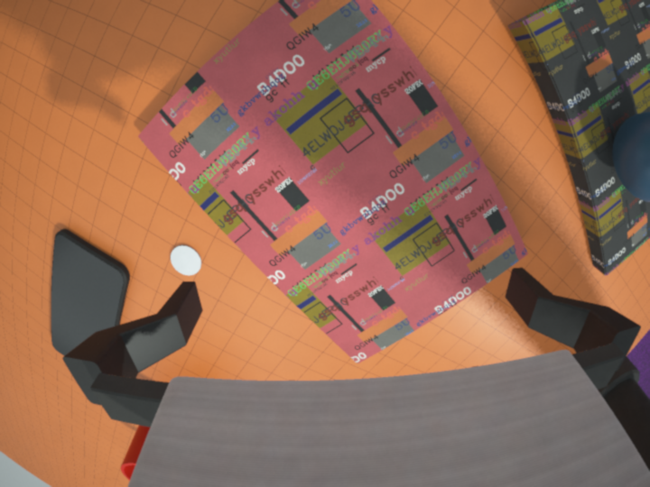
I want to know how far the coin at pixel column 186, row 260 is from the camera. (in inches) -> 7.8 inches
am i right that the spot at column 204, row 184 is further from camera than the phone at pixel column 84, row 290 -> no
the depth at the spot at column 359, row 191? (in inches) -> 6.7 inches
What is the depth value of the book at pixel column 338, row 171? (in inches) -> 6.6 inches
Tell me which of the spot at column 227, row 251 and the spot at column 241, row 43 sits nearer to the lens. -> the spot at column 241, row 43
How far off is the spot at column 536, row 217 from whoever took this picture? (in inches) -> 7.4 inches
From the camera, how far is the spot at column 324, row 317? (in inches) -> 8.1 inches
